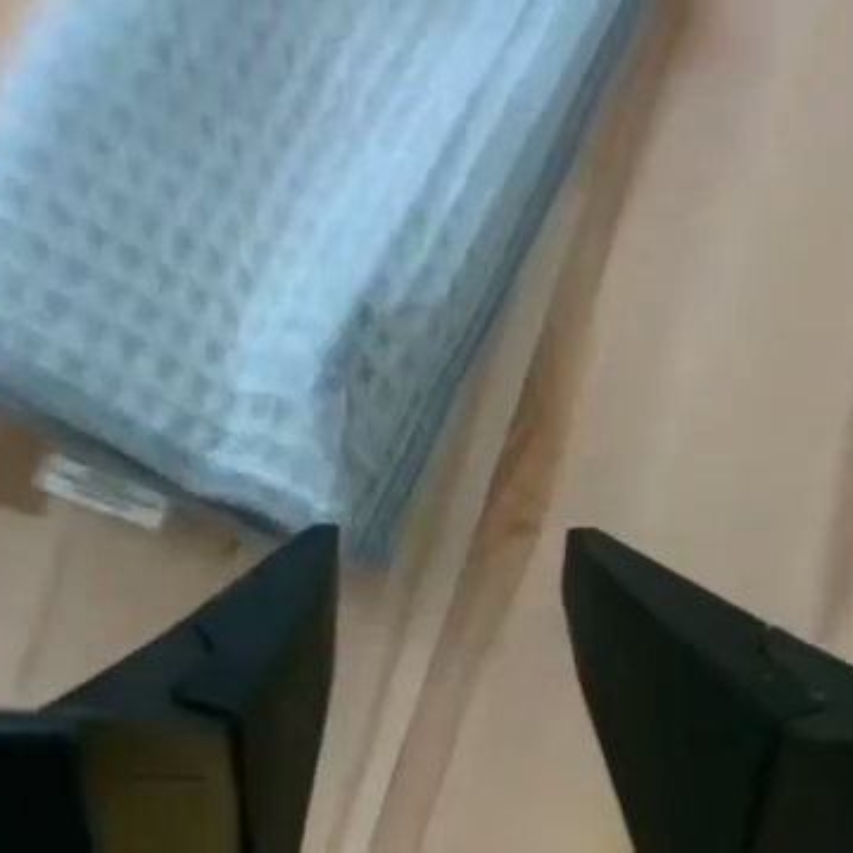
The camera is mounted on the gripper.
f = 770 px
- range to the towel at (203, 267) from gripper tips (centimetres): 8
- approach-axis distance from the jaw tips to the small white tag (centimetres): 4
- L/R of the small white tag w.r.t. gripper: left
